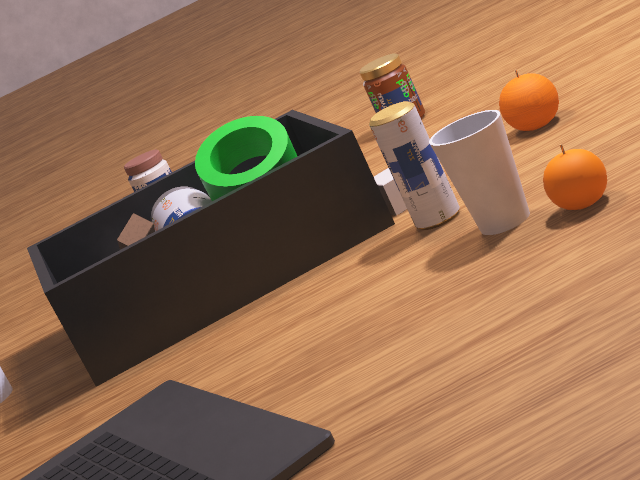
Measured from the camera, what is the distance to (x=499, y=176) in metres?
1.351

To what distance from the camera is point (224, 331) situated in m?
1.468

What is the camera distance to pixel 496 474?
946mm

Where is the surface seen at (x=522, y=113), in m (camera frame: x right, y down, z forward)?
(0.239, -0.150, 1.611)

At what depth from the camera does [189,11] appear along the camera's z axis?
4603 millimetres

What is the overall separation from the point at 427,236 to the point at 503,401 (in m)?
0.441

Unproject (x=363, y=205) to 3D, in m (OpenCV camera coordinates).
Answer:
(0.049, -0.039, 1.534)

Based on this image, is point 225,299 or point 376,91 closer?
point 225,299

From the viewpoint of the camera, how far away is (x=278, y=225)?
4.955 feet

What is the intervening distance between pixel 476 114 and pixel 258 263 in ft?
0.984

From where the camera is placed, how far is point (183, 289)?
1.493 m

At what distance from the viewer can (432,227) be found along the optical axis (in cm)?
147.3

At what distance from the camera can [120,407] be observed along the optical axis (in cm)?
139.4

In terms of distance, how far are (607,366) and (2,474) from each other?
0.653m

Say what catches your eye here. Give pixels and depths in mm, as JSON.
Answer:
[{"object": "cup", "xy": [483, 170], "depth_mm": 1345}, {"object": "jar", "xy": [389, 83], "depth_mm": 1892}]

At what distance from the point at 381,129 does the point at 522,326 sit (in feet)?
1.196

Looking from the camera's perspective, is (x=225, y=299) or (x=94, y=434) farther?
(x=225, y=299)

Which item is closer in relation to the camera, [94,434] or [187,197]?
[94,434]
